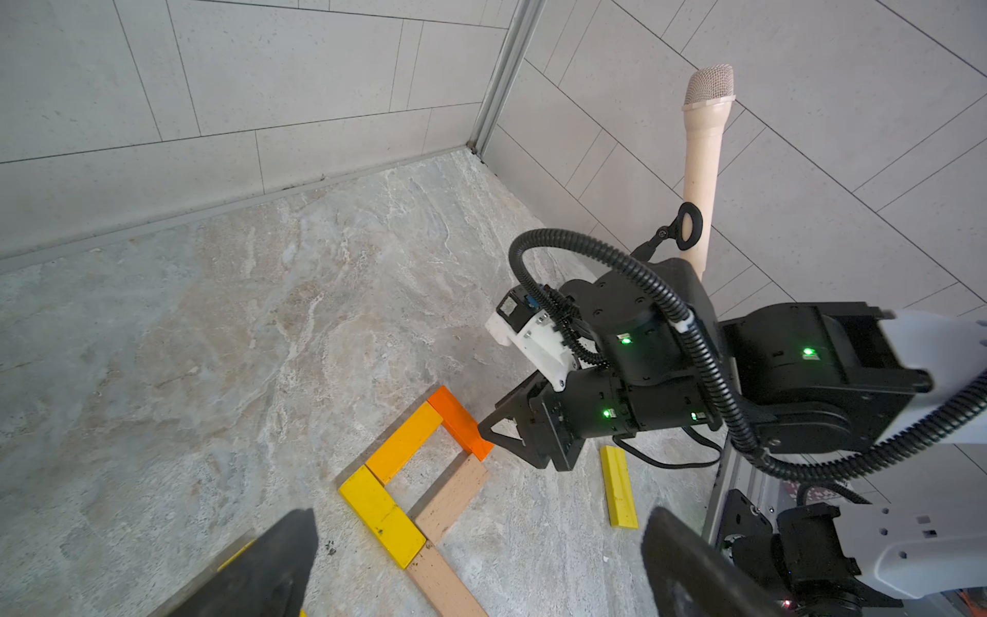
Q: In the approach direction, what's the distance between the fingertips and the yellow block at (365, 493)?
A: 15.9cm in the pointing direction.
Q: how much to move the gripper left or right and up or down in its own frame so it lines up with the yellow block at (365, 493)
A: It's 10.6cm left and 19.1cm down.
